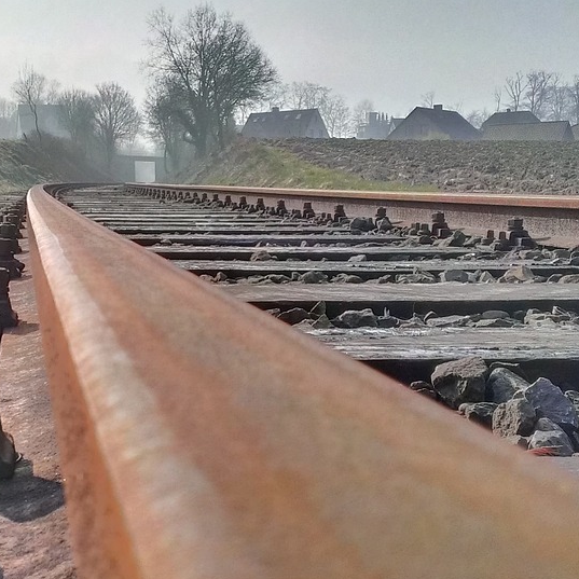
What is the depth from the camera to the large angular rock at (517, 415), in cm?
185.3
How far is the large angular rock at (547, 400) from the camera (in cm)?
191.1
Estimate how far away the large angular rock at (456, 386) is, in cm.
207.4
